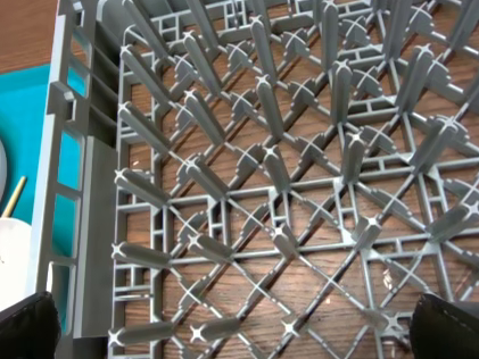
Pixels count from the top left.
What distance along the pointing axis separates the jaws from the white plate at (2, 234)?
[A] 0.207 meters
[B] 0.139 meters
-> [A]
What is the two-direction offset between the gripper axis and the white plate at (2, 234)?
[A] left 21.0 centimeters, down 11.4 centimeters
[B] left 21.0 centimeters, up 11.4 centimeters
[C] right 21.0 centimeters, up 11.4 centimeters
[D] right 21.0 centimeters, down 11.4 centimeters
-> [A]
